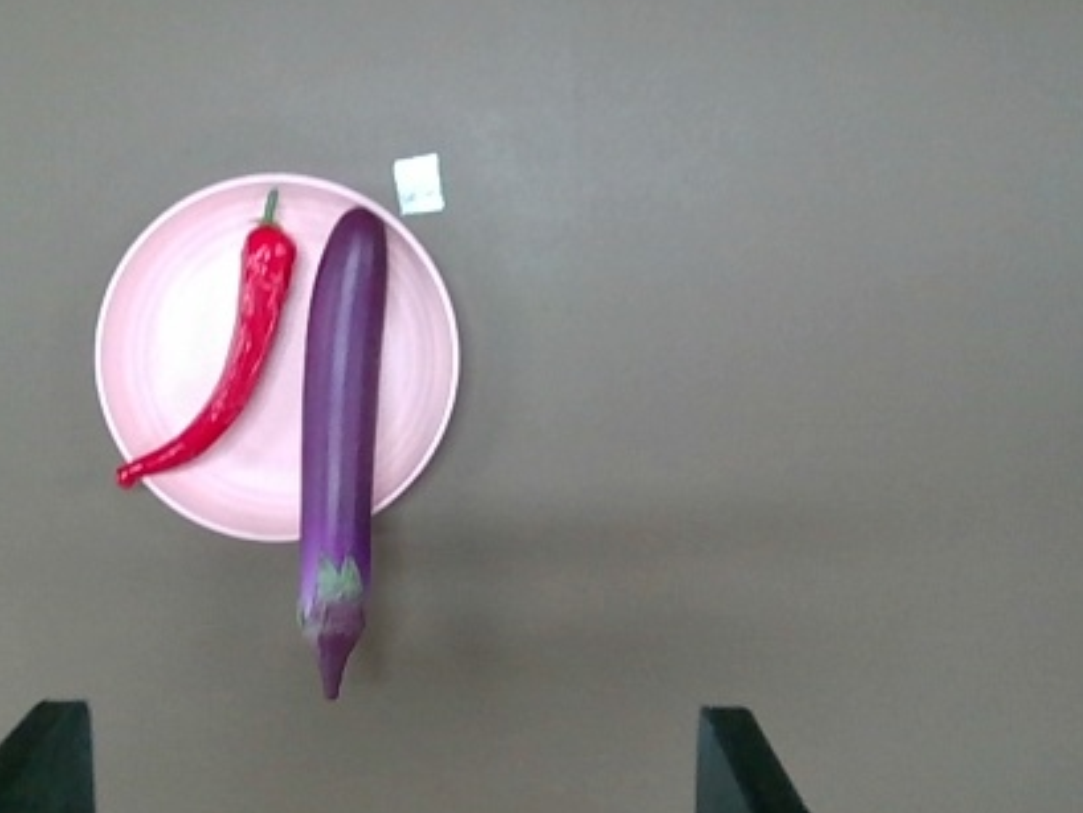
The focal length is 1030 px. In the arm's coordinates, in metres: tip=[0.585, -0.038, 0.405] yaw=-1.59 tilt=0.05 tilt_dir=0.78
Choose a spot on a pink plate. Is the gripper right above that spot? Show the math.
Pink plate: pixel (417, 372)
Where the gripper would land: (473, 411)
Offset right in the image ≈ -0.030 m
Offset up in the image ≈ 0.023 m
Image right, in the arm's axes = (cos(yaw), sin(yaw)) = (cos(-1.59), sin(-1.59)) = (-0.019, -1.000)
Image up, in the arm's axes = (-sin(yaw), cos(yaw)) = (1.000, -0.019)
Move = offset right × image right + offset up × image up = -0.030 × (-0.019, -1.000) + 0.023 × (1.000, -0.019) = (0.024, 0.030) m
New position = tip + move = (0.585, -0.038) + (0.024, 0.030) = (0.609, -0.008) m
Distance to move = √(0.024² + 0.030²) = 0.038 m
Lined up (within 0.02 m)? 0.038 ≥ 0.02, so no
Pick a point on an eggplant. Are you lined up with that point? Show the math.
Eggplant: pixel (337, 409)
Where the gripper would land: (473, 411)
Offset right in the image ≈ -0.069 m
Offset up in the image ≈ 0.009 m
Image right, in the arm's axes = (cos(yaw), sin(yaw)) = (cos(-1.59), sin(-1.59)) = (-0.019, -1.000)
Image up, in the arm's axes = (-sin(yaw), cos(yaw)) = (1.000, -0.019)
Move = offset right × image right + offset up × image up = -0.069 × (-0.019, -1.000) + 0.009 × (1.000, -0.019) = (0.010, 0.069) m
New position = tip + move = (0.585, -0.038) + (0.010, 0.069) = (0.595, 0.031) m
Distance to move = √(0.010² + 0.069²) = 0.070 m
Lined up (within 0.02 m)? 0.070 ≥ 0.02, so no
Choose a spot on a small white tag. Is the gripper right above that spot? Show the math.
Small white tag: pixel (417, 184)
Where the gripper would land: (473, 411)
Offset right in the image ≈ -0.029 m
Offset up in the image ≈ 0.128 m
Image right, in the arm's axes = (cos(yaw), sin(yaw)) = (cos(-1.59), sin(-1.59)) = (-0.019, -1.000)
Image up, in the arm's axes = (-sin(yaw), cos(yaw)) = (1.000, -0.019)
Move = offset right × image right + offset up × image up = -0.029 × (-0.019, -1.000) + 0.128 × (1.000, -0.019) = (0.129, 0.027) m
New position = tip + move = (0.585, -0.038) + (0.129, 0.027) = (0.714, -0.011) m
Distance to move = √(0.129² + 0.027²) = 0.132 m
Lined up (within 0.02 m)? 0.132 ≥ 0.02, so no
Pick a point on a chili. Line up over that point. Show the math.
Chili: pixel (236, 350)
Where the gripper would land: (473, 411)
Offset right in the image ≈ -0.127 m
Offset up in the image ≈ 0.038 m
Image right, in the arm's axes = (cos(yaw), sin(yaw)) = (cos(-1.59), sin(-1.59)) = (-0.019, -1.000)
Image up, in the arm's axes = (-sin(yaw), cos(yaw)) = (1.000, -0.019)
Move = offset right × image right + offset up × image up = -0.127 × (-0.019, -1.000) + 0.038 × (1.000, -0.019) = (0.040, 0.126) m
New position = tip + move = (0.585, -0.038) + (0.040, 0.126) = (0.625, 0.088) m
Distance to move = √(0.040² + 0.126²) = 0.132 m
Lined up to begin with (within 0.02 m)? 0.132 ≥ 0.02, so no
